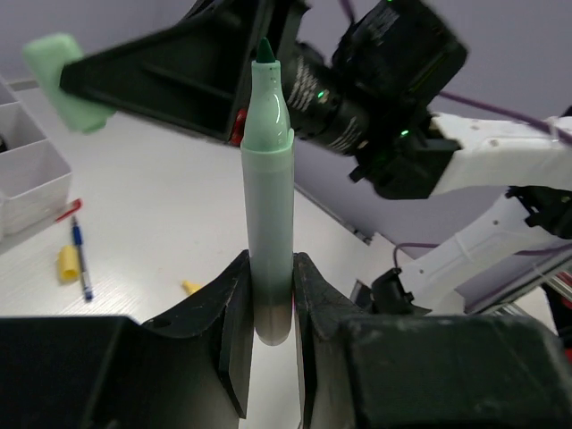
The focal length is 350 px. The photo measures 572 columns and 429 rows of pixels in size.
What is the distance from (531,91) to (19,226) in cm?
81.1

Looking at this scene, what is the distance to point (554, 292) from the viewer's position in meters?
1.218

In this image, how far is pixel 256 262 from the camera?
0.110 meters

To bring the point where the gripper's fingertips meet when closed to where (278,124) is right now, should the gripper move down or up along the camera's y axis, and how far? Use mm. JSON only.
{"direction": "up", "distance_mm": 40}

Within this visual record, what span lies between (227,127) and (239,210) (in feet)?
1.632

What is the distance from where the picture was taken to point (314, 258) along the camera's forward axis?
696mm

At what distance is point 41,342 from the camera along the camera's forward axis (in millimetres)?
34

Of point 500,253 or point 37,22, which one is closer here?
point 500,253

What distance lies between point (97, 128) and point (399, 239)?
77.0 cm

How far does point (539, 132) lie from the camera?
1.061ft

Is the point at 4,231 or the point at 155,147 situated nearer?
the point at 4,231

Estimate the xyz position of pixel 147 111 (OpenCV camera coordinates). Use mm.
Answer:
(-71, -55, 175)

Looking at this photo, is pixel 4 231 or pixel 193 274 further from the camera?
pixel 193 274

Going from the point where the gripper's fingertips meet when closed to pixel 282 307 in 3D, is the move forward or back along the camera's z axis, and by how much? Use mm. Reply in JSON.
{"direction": "back", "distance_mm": 63}

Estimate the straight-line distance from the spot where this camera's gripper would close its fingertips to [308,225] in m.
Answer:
0.611

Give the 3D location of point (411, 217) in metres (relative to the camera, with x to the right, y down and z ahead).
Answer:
(0.284, -0.004, 0.806)

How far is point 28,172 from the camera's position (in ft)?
1.489

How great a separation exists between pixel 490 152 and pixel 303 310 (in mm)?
285

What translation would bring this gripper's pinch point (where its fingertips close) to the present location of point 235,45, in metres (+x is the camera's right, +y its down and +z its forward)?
(-0.022, -0.109, 0.035)

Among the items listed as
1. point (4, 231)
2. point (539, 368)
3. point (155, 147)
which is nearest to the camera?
point (539, 368)

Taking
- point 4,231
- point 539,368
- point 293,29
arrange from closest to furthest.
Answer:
point 539,368
point 293,29
point 4,231

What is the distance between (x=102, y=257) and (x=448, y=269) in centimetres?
47.8

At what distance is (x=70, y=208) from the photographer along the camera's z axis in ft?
1.660

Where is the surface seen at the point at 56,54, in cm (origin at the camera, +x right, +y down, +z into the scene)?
(-10.2, -7.2, 15.2)

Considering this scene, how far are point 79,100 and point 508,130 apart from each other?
0.335m

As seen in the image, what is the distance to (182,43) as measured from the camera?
0.176 metres

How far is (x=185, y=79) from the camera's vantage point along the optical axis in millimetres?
180
